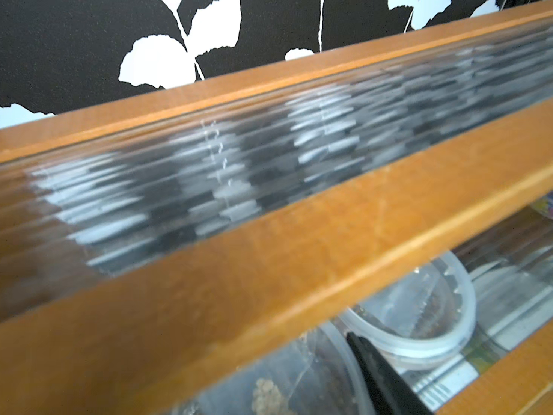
Pixel (531,239): how much farther than pixel (280,80)?
(A) 17 mm
(B) 61 mm
(C) 32 mm
(D) 116 mm
Answer: (D) 116 mm
If you stretched a string from pixel (280,80) straight to pixel (104,141), how long would it be?
(A) 46 mm
(B) 75 mm
Answer: (B) 75 mm
Compared with pixel (145,55), is pixel (502,4) farther from the camera?
(A) No
(B) Yes
Answer: (B) Yes
Which object lies further away from the lens, pixel (393,406) or pixel (324,66)?
(A) pixel (324,66)
(B) pixel (393,406)
Answer: (A) pixel (324,66)
Pixel (104,141) — depth?
(A) 167 mm
(B) 87 mm
Answer: (B) 87 mm
how far pixel (145,55) from pixel (531,239)
(A) 148 mm
(B) 88 mm
(C) 248 mm
(D) 415 mm
Answer: (D) 415 mm
what's the real distance pixel (502,4) to pixel (324,66)
(A) 312 mm
(B) 142 mm
(C) 682 mm
Answer: (C) 682 mm
